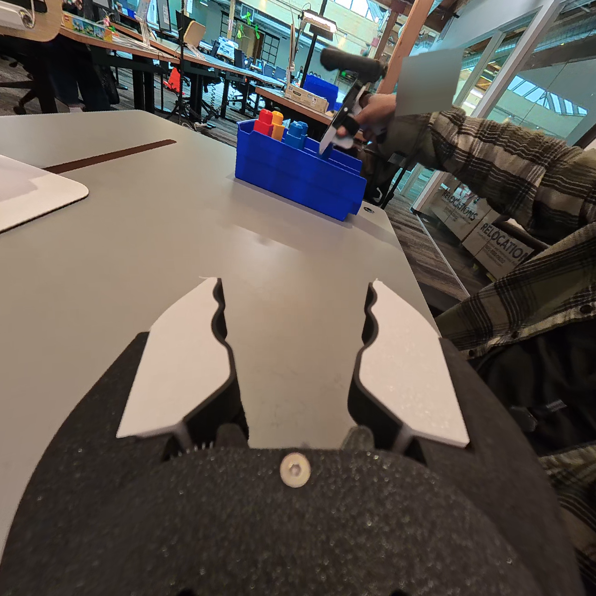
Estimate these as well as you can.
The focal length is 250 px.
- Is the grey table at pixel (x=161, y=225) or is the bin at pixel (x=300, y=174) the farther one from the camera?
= bin
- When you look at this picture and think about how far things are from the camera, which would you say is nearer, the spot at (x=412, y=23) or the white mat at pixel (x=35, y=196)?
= white mat at pixel (x=35, y=196)
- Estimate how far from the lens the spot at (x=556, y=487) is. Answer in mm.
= 247
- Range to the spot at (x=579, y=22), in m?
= 2.63
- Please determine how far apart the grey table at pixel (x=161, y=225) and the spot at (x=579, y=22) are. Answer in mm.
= 4789
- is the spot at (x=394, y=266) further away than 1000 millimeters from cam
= no
